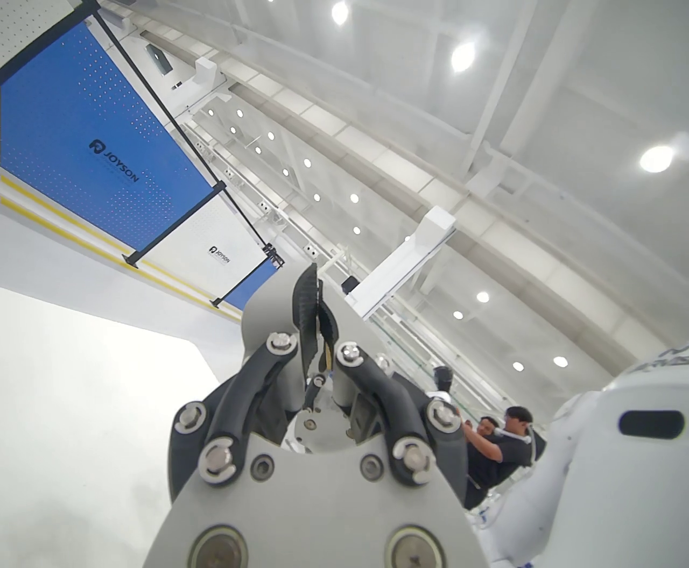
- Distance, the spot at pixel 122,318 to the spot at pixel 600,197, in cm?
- 590.1 cm
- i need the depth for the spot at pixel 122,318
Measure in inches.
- 63.5 in
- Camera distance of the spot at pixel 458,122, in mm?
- 4419 mm
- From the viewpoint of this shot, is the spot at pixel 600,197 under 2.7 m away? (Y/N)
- N
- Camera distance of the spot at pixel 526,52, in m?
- 2.858 m
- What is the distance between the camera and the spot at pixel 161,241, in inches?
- 90.2 in
